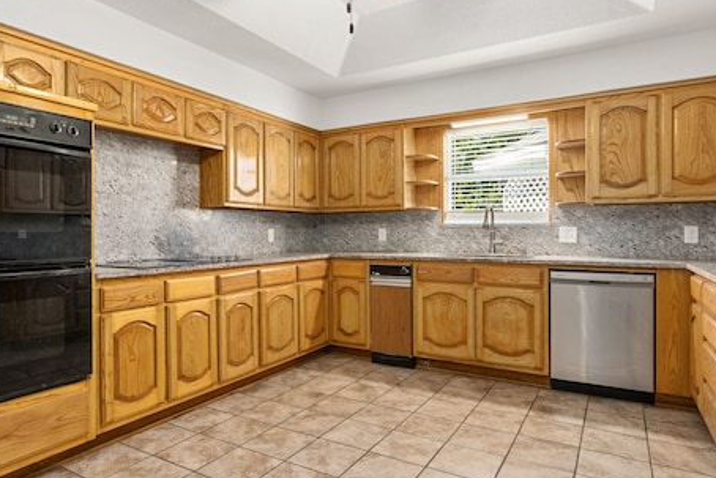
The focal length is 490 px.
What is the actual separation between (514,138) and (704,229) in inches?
61.1

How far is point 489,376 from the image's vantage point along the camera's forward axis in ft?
12.5

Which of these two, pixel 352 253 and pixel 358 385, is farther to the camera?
pixel 352 253

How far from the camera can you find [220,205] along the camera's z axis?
3.85 m

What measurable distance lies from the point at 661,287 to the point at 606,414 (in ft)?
2.86

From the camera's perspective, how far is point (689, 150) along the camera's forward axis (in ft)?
11.4

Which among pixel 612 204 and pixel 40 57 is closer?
pixel 40 57

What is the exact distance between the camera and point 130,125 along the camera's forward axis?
3029 mm

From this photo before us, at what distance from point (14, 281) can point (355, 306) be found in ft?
9.02

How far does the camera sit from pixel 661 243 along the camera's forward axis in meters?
3.77

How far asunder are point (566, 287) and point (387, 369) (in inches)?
60.0

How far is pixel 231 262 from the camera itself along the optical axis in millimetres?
3327

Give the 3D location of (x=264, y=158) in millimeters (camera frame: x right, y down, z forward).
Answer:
(-828, -702, 4216)

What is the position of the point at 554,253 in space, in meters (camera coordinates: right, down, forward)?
(1.61, 0.12, 4.11)

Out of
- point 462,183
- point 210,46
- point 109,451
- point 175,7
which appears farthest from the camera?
point 462,183

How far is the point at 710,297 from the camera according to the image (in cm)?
253

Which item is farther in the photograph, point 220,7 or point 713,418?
point 220,7

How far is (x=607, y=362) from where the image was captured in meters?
3.35

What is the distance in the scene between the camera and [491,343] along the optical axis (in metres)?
3.75

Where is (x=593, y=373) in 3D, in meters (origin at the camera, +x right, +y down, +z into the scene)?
(1.59, 0.91, 3.40)

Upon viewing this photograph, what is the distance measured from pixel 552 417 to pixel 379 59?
2.94 m

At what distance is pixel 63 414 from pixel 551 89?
12.9ft

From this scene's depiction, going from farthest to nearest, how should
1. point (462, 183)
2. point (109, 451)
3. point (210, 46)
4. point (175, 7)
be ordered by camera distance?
point (462, 183) > point (210, 46) > point (175, 7) > point (109, 451)
